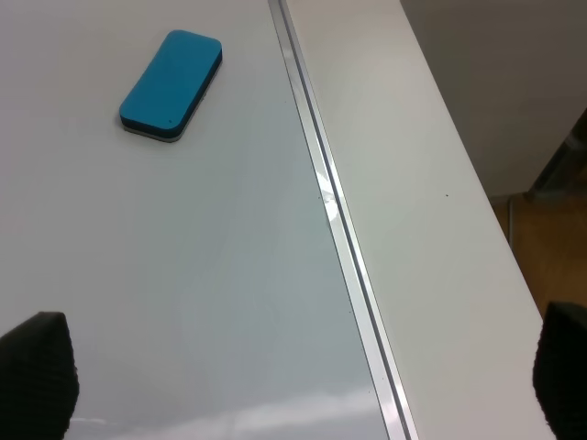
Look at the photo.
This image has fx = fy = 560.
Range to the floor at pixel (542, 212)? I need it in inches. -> about 61.4 in
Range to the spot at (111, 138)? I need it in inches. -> about 18.0 in
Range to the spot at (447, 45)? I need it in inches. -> about 34.5 in
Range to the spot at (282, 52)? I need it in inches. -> about 21.2 in
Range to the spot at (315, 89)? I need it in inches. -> about 20.4 in
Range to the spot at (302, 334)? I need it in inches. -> about 15.4 in
